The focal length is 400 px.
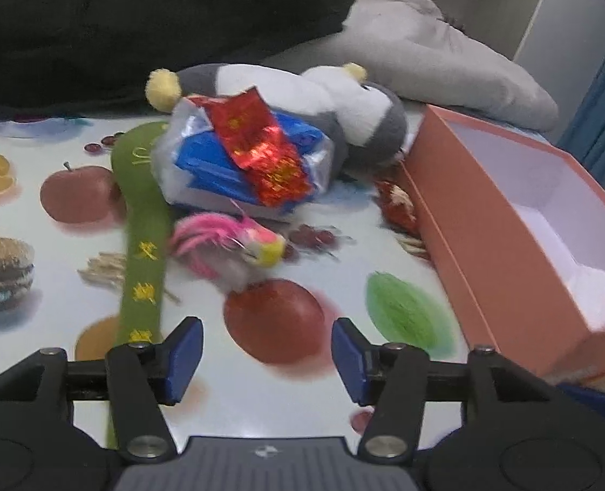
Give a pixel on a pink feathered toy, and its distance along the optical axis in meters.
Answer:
(226, 242), 0.309 meters

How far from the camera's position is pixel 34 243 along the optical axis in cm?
29.1

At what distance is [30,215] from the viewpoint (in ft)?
1.02

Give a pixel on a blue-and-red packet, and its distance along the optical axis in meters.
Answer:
[247, 158], 0.318 meters

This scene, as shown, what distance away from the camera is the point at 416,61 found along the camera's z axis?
666 millimetres

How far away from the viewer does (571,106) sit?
1942mm

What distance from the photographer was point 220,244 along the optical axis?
31.0cm

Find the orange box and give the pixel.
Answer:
(501, 266)

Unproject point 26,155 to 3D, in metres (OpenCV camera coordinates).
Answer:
(-0.300, -0.098, 0.359)

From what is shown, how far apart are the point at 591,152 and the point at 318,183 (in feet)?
7.84

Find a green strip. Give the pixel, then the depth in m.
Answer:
[145,239], 0.291 m

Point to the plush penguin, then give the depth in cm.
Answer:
[355,110], 44.1 cm

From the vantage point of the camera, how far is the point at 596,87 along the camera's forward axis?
1.81 metres

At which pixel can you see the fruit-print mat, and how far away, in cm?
(15, 320), 23.8 cm

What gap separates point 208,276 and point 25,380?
257 mm

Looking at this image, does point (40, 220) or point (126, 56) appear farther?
point (126, 56)

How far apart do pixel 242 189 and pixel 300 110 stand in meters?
0.12

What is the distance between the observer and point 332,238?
0.41 meters

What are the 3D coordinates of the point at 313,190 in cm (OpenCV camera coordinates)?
(1.0, -4.8, 34.8)

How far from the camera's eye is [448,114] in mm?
472

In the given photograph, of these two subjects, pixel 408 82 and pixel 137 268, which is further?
pixel 408 82

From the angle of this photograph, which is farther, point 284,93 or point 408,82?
point 408,82

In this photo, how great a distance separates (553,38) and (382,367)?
223.8 centimetres
